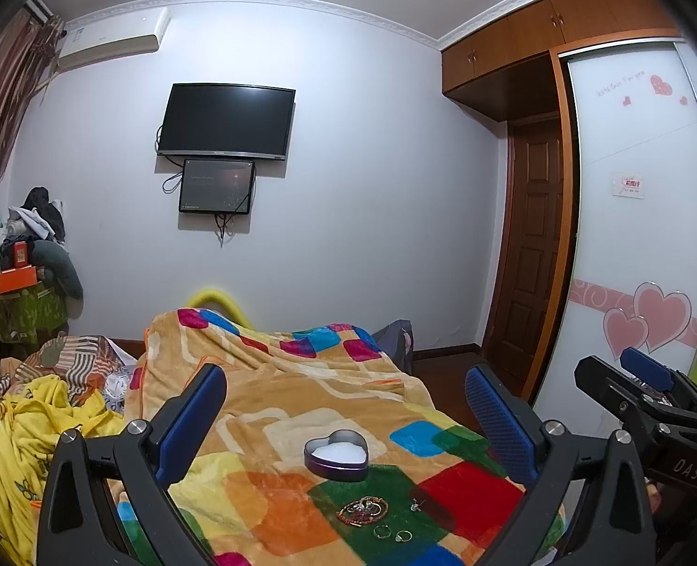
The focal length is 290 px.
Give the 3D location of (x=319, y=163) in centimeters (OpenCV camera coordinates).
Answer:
(-16.7, -69.0, 155.4)

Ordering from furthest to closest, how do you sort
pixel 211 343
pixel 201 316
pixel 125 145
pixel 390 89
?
pixel 390 89 > pixel 125 145 > pixel 201 316 > pixel 211 343

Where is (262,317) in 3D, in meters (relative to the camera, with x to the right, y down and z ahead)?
(-0.504, 0.204, 1.625)

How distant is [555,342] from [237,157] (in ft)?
5.99

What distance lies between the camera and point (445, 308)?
2112mm

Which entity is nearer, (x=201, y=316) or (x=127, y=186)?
(x=201, y=316)

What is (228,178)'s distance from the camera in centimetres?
132.7

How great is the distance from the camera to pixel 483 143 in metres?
1.94

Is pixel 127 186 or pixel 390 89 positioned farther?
pixel 390 89

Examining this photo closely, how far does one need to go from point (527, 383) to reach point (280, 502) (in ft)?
4.28

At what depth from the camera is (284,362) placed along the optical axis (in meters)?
0.82

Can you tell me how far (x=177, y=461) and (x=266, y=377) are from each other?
1.802 feet

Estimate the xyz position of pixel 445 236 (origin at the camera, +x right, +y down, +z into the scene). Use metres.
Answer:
(0.695, -0.332, 1.966)

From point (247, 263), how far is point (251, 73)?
3.785 ft

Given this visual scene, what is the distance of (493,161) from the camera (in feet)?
6.59

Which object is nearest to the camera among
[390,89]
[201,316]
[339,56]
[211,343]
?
[211,343]

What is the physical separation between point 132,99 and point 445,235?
2288 mm

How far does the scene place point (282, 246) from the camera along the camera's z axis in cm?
158.4

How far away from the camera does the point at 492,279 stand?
217.3 cm

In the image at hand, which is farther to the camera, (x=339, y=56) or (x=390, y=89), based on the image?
(x=390, y=89)

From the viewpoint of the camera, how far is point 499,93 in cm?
144.9

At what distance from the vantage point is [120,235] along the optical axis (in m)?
1.22

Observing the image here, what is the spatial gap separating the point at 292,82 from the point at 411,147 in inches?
34.49
